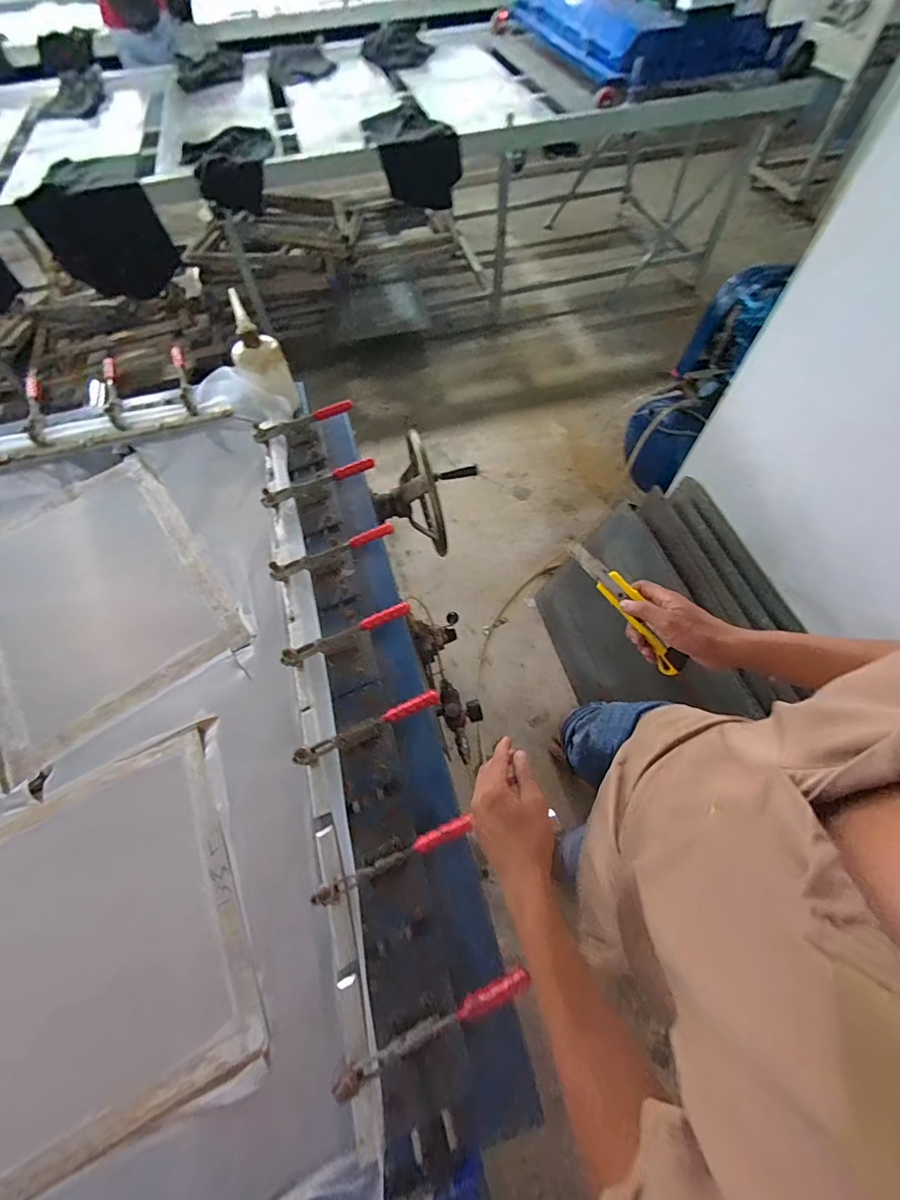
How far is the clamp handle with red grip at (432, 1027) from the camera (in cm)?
47.2
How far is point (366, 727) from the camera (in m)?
0.614
